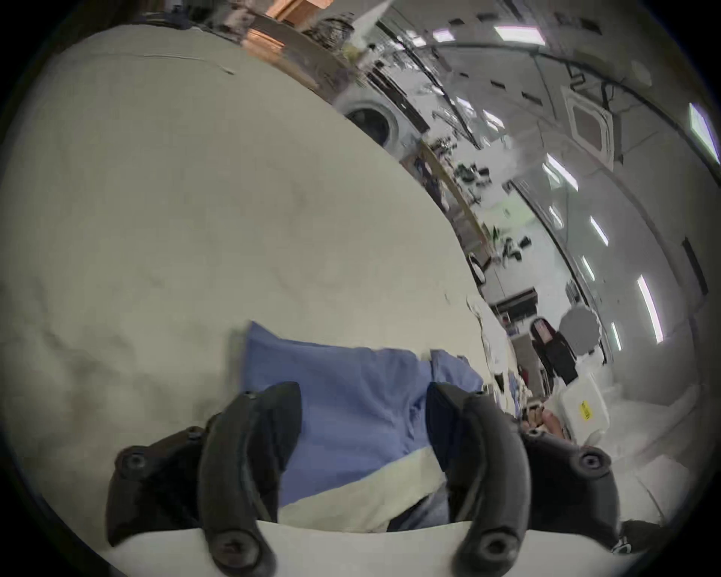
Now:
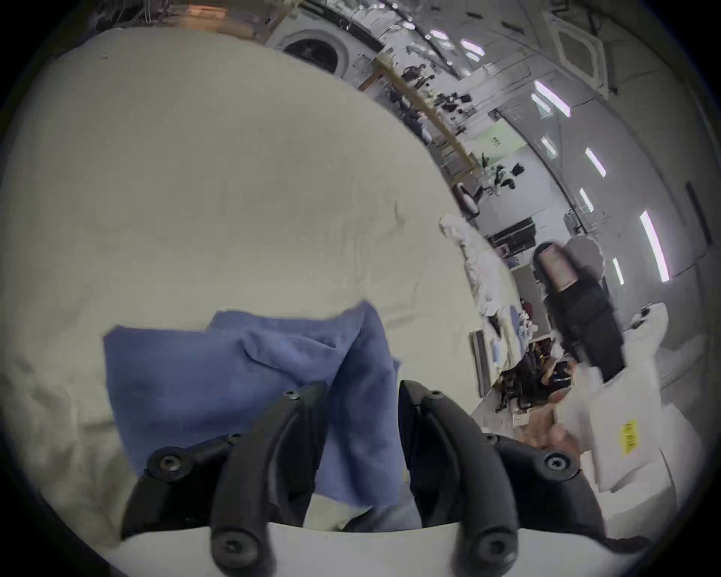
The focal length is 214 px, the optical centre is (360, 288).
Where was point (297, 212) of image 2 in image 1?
[408, 295]
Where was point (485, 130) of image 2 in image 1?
[498, 202]
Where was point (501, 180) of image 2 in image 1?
[509, 252]
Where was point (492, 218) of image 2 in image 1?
[497, 287]
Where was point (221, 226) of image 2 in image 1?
[382, 300]
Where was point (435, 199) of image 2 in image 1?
[463, 279]
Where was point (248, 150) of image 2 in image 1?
[380, 243]
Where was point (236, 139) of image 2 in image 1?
[373, 232]
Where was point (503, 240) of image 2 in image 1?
[505, 309]
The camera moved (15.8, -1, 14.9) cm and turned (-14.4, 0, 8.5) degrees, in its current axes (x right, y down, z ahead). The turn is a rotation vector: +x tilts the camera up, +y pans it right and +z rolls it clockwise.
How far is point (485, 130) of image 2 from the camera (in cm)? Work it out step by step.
Match in image 1: (498, 202)
Lens distortion: too large to triangulate
Depth: about 364.0 cm
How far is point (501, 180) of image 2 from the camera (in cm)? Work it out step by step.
Match in image 1: (509, 252)
Lens distortion: too large to triangulate
Depth: about 288.5 cm
